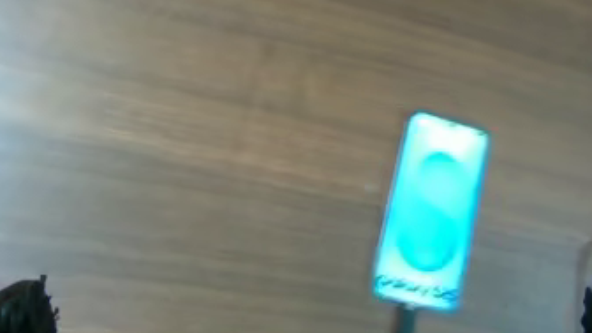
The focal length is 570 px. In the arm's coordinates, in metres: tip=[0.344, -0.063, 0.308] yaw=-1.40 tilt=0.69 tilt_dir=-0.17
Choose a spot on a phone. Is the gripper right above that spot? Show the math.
Phone: at (432, 214)
Spot straight below the gripper: (208, 241)
Gap right in the image ≈ 0.170 m
Gap up in the image ≈ 0.020 m
Image right, in the arm's axes = (cos(yaw), sin(yaw)) = (cos(-1.40), sin(-1.40)) = (0.170, -0.985)
Image up, in the arm's axes = (-sin(yaw), cos(yaw)) = (0.985, 0.170)
Move = gap right · image right + gap up · image up = 0.170 · (0.170, -0.985) + 0.020 · (0.985, 0.170) = (0.049, -0.164) m
Target = tip + move = (0.344, -0.063) + (0.049, -0.164) = (0.393, -0.227) m
Length of the move = √(0.049² + (-0.164)²) = 0.171 m
Lined up (within 0.02 m)? 0.171 ≥ 0.02, so no
